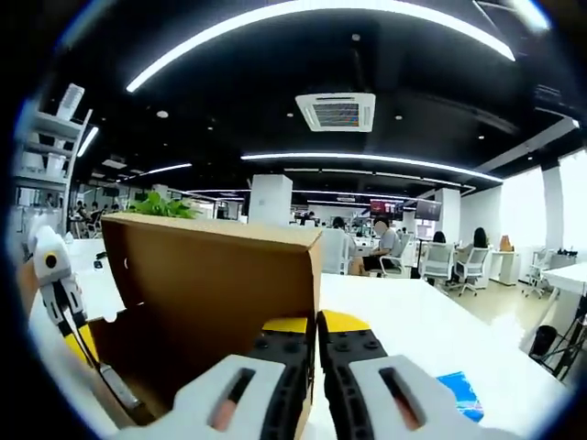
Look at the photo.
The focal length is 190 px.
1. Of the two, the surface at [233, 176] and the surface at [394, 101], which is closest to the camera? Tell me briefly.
The surface at [394, 101] is closest.
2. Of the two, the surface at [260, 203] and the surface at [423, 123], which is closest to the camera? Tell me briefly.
The surface at [423, 123] is closest.
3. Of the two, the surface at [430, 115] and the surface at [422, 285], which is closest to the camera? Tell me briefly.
The surface at [422, 285] is closest.
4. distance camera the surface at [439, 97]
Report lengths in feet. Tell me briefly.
Estimated at 5.6 ft.
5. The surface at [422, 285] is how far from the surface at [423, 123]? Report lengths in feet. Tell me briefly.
Straight line: 9.2 ft.
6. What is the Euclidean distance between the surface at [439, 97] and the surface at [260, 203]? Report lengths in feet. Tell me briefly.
Just about 17.4 ft.
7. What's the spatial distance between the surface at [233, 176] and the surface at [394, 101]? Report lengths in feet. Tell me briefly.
roughly 14.5 ft
